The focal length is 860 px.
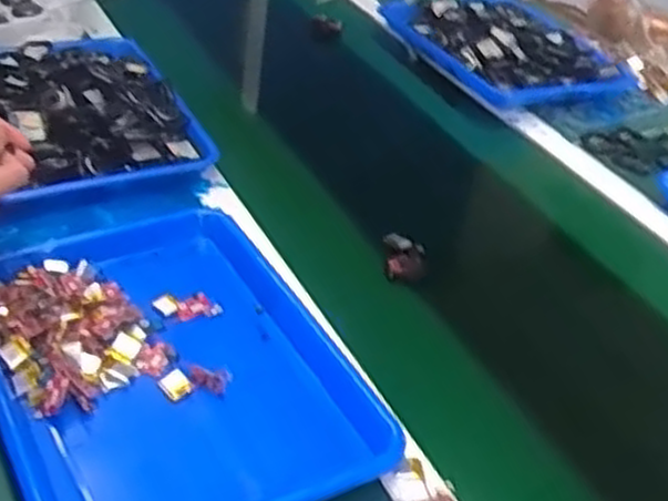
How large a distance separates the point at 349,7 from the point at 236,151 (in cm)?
33.1

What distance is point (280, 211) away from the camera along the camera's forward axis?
1.65 meters

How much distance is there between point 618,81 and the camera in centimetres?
112.3

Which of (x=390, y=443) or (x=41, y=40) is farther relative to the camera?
(x=41, y=40)

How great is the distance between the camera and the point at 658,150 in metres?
1.05

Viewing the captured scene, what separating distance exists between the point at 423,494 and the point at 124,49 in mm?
665

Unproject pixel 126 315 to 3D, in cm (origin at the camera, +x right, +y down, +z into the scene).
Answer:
(-16.2, 5.1, 66.9)

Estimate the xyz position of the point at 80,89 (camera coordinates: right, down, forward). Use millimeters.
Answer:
(-272, -173, 912)

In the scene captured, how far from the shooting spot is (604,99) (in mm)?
1111

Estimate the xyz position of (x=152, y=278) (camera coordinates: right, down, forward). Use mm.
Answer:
(-163, 25, 766)

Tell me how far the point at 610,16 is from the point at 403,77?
38.3 centimetres

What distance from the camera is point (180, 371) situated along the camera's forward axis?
2.084 feet

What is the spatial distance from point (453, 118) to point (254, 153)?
47.6 cm

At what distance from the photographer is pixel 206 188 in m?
0.87

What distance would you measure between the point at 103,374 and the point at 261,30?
3.703 feet

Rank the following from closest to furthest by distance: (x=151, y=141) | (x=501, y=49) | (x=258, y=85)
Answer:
(x=151, y=141), (x=501, y=49), (x=258, y=85)

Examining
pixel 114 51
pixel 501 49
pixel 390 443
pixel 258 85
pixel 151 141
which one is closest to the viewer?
pixel 390 443

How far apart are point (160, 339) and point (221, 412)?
78mm

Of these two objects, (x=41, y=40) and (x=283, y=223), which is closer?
(x=41, y=40)

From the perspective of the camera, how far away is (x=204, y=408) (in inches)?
24.92

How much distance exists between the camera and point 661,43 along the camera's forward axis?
126.6 centimetres

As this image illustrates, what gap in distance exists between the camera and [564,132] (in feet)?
3.54

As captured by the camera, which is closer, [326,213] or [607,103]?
[607,103]
